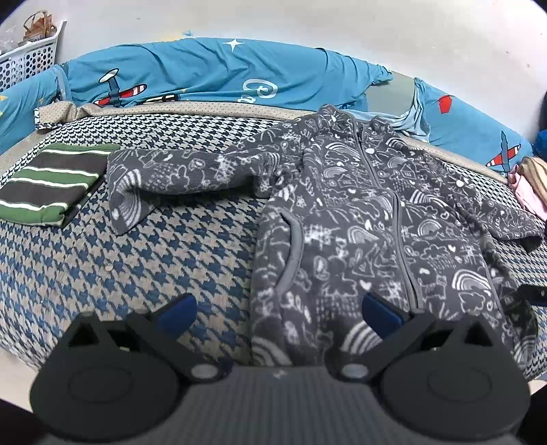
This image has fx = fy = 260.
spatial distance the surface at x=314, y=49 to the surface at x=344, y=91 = 12.9 cm.
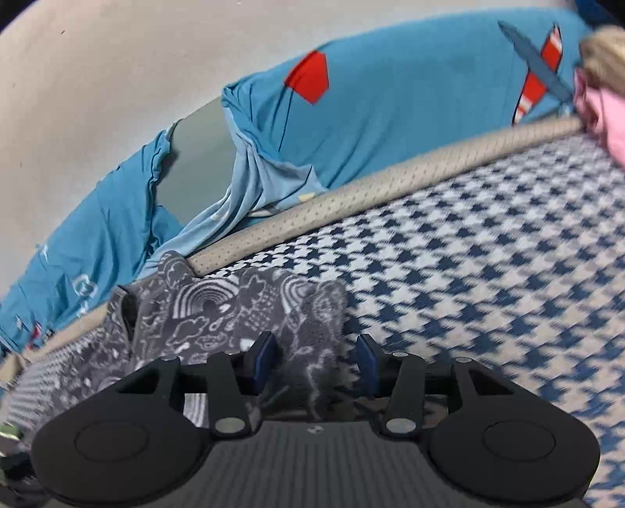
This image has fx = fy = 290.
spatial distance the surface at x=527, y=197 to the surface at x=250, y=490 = 26.0 cm.
